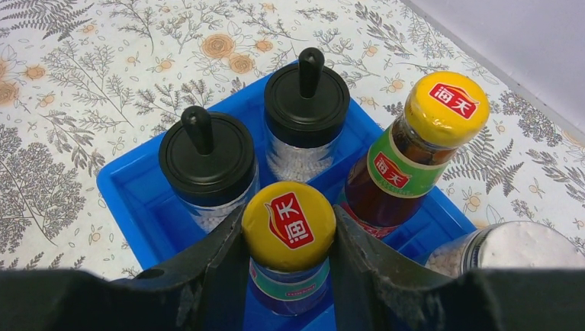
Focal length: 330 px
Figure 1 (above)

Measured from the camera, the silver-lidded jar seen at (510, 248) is 6.0 inches away.
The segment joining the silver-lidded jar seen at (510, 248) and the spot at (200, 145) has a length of 6.8 inches.
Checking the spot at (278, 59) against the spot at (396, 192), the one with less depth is the spot at (396, 192).
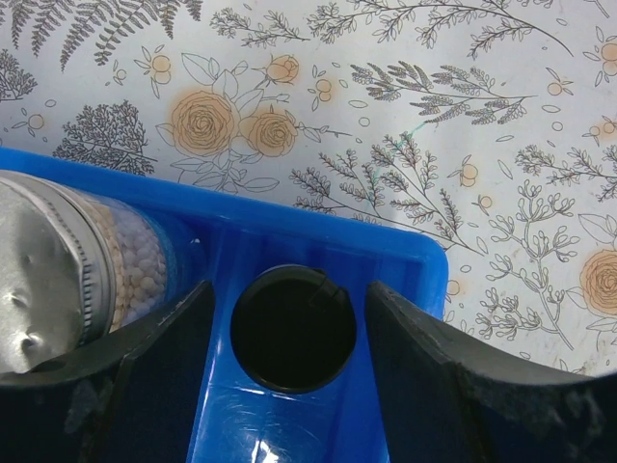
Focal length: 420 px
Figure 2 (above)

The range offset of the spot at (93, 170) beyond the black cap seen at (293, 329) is 0.9 inches.
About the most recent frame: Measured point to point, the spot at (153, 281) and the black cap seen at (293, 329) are 1.9 inches apart.
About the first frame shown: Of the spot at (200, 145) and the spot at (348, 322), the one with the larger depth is the spot at (200, 145).
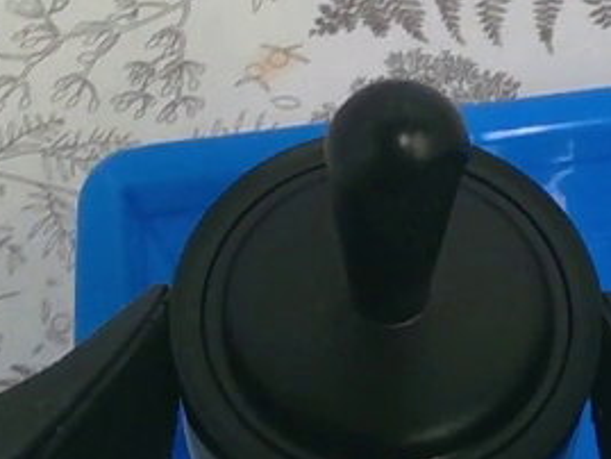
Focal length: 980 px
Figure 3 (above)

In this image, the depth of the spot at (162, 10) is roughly 13.8 inches.
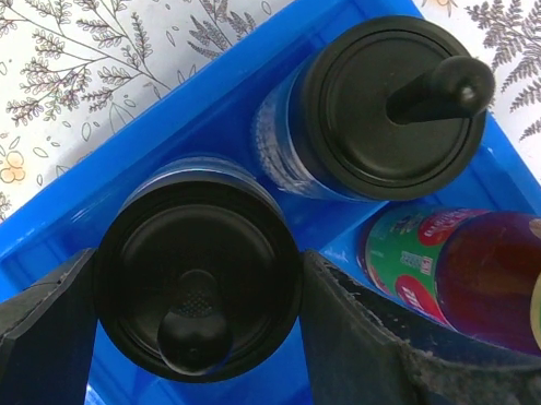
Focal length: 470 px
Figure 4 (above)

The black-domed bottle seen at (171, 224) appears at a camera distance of 5.1 inches.
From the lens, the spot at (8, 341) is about 2.8 inches away.
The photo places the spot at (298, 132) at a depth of 6.6 inches.
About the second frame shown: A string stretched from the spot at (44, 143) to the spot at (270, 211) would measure 6.6 inches.
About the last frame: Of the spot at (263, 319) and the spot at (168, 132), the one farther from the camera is the spot at (168, 132).
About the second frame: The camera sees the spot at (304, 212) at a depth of 6.3 inches.
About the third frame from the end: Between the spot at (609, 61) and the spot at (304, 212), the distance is 9.1 inches.
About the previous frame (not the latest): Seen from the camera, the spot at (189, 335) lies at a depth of 5.3 inches.
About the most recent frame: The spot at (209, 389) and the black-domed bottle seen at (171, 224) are 6.7 inches apart.
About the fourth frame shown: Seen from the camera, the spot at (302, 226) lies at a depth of 10.7 inches.
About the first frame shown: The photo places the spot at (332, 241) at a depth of 4.7 inches.
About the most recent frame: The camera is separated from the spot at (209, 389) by 10.5 inches.
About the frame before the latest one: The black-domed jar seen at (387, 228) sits 4.4 inches from the camera.
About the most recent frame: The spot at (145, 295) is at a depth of 5.1 inches.
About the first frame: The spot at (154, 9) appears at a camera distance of 16.8 inches.
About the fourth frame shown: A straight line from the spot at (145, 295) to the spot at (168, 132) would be 2.8 inches long.
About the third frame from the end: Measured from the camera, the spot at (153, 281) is 5.2 inches away.
